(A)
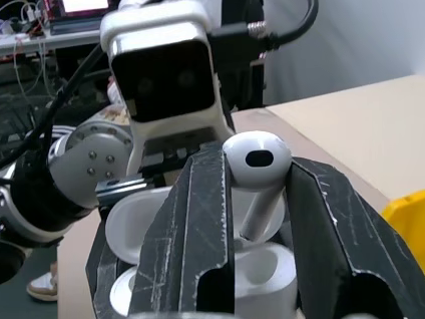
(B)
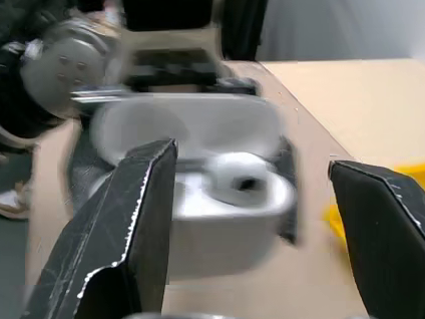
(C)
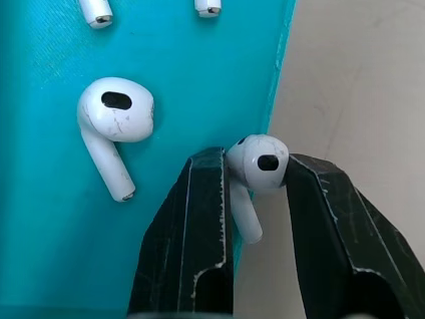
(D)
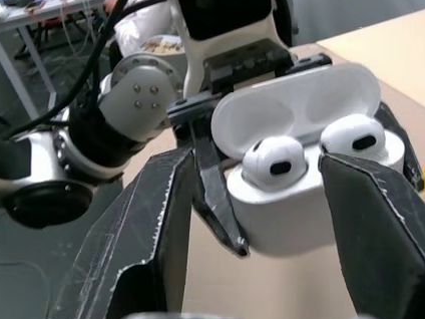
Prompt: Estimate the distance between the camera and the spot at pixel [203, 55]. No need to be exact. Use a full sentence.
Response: The estimated depth of the spot at pixel [203, 55] from the camera is 18 centimeters.

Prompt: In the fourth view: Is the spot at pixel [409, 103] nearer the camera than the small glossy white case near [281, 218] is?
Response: No

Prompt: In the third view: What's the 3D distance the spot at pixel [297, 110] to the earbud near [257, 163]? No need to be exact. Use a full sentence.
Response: The direct distance between the spot at pixel [297, 110] and the earbud near [257, 163] works out to 3 centimeters.

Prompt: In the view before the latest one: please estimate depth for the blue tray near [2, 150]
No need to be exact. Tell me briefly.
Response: The depth of the blue tray near [2, 150] is 11 centimeters.

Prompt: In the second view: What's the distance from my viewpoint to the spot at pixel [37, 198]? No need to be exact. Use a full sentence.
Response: The distance from the camera to the spot at pixel [37, 198] is 40 centimeters.

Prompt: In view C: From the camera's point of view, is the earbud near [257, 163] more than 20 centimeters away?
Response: No

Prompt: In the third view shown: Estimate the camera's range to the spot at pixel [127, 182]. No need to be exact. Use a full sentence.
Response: The spot at pixel [127, 182] has a depth from the camera of 11 centimeters.

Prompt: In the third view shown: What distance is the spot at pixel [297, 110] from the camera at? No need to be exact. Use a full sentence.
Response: The spot at pixel [297, 110] appears at a camera distance of 11 centimeters.

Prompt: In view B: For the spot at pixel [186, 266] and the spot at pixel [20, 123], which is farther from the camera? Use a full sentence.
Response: Comparing how far the spot at pixel [186, 266] and the spot at pixel [20, 123] are from the camera, the farther is the spot at pixel [20, 123].

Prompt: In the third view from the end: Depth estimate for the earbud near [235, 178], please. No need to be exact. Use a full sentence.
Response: The earbud near [235, 178] has a depth from the camera of 11 centimeters.

